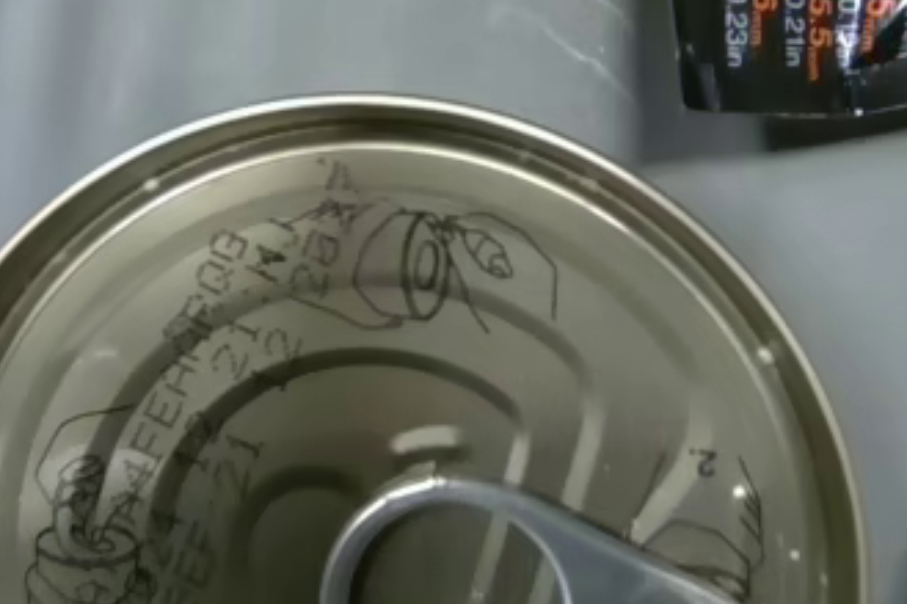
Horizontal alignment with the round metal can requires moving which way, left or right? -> Relative to my fingers, the round metal can is on my left.
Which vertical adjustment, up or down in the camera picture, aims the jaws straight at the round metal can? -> Per the wrist feed, pointing the jaws at the round metal can needs a move up.
